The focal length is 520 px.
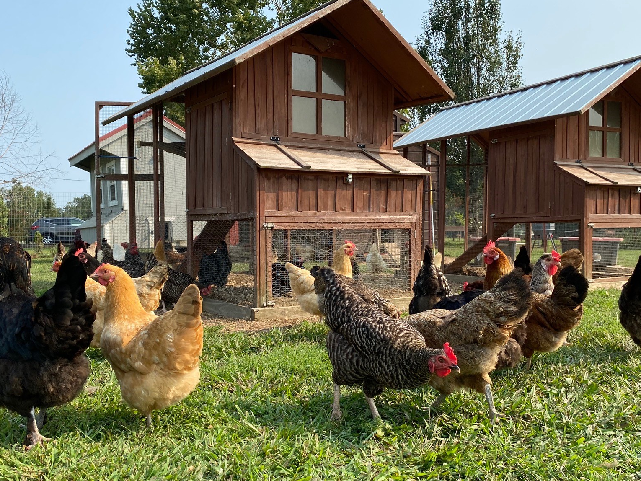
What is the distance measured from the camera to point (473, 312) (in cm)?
386

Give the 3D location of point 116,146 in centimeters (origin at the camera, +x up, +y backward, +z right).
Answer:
(410, -2262, -898)

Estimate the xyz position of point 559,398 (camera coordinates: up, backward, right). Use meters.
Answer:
(-1.23, -4.02, 1.86)

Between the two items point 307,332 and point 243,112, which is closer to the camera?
point 307,332

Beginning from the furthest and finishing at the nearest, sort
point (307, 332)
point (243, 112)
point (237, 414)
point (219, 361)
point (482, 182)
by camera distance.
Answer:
1. point (482, 182)
2. point (243, 112)
3. point (307, 332)
4. point (219, 361)
5. point (237, 414)

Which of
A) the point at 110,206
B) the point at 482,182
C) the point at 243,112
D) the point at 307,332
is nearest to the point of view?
the point at 307,332

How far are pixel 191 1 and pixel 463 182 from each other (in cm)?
1768

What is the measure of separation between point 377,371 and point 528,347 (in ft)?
6.33

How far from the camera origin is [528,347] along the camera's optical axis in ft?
15.5

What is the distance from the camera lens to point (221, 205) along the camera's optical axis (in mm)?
8528

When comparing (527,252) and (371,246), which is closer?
(527,252)

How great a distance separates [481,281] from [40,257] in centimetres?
1937

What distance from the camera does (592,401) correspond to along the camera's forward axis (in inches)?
155

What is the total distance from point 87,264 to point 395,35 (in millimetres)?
5917

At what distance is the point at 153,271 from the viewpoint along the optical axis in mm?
5825

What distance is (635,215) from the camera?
10868mm

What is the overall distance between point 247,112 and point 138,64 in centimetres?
2300

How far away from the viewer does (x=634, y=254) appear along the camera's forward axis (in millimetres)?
15242

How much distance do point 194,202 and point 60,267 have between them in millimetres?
6337

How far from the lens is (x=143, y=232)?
21109mm

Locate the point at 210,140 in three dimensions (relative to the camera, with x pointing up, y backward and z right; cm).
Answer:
(171, -886, -189)

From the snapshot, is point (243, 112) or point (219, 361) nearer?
point (219, 361)

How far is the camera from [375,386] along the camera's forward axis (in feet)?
12.2
